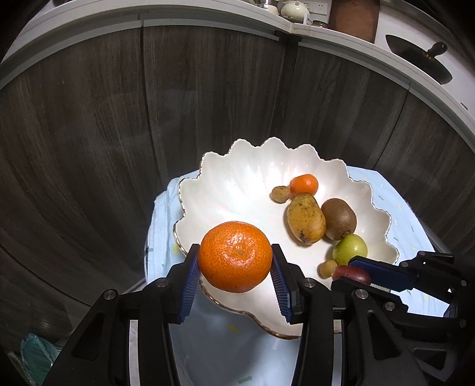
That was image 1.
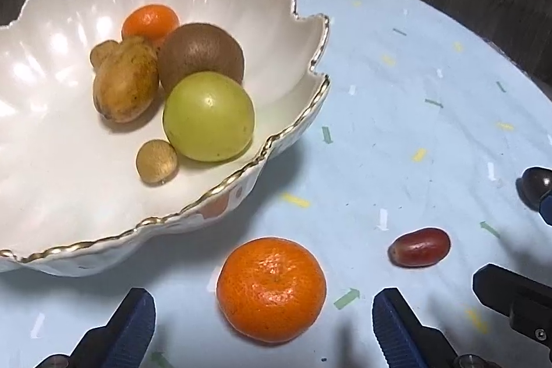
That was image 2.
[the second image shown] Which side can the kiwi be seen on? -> left
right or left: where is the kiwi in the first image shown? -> right
